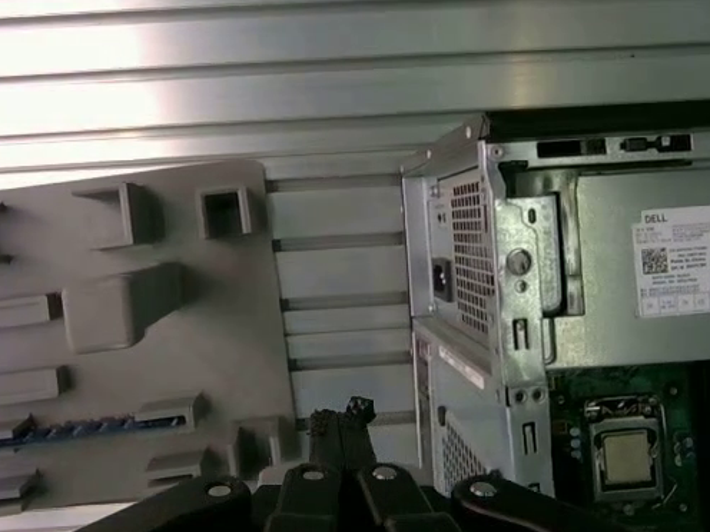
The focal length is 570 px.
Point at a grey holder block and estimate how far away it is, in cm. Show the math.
Location: (109, 312)
Edges: (117, 275), (132, 344)
Apparent size = √((132 − 117)² + (344 − 275)²) = 71 px
True size ≈ 2.9 cm
Depth = focal length × true size ÷ apparent size = 570 × 2.9 ÷ 71 = 23.3 cm
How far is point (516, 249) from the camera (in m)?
0.209
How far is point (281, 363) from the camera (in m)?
0.369
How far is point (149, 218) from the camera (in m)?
0.364
